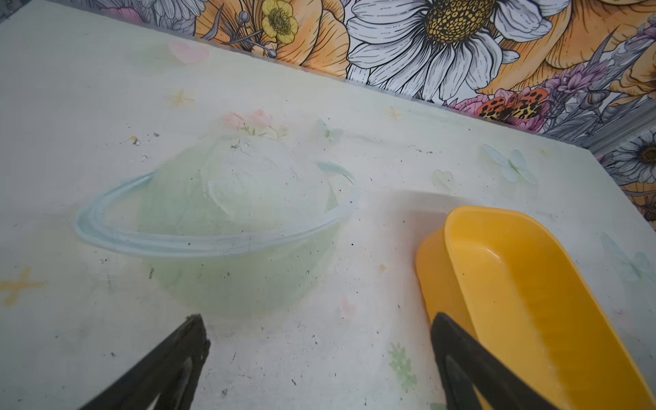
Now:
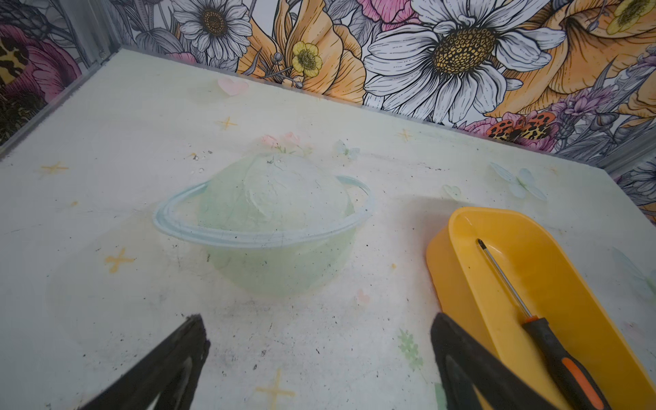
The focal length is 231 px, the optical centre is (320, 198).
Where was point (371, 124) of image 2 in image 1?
[356, 101]
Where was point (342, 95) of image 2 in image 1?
[323, 66]
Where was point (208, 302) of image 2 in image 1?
[150, 333]
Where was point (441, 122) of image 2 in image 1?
[431, 99]
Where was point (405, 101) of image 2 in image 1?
[392, 75]
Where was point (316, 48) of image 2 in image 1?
[290, 6]
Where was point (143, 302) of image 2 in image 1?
[55, 342]
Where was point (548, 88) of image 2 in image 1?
[545, 62]
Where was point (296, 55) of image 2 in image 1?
[267, 16]
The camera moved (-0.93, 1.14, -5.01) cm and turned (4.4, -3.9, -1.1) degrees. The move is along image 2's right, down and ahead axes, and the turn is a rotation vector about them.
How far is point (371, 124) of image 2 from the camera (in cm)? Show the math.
Same point in image 1: (356, 101)
Lens distortion: small, but non-square pixels can throw off triangulation
Estimated depth: about 45.8 cm
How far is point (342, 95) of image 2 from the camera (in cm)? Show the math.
Same point in image 1: (323, 66)
Lens distortion: small, but non-square pixels can throw off triangulation
Estimated depth: about 50.5 cm
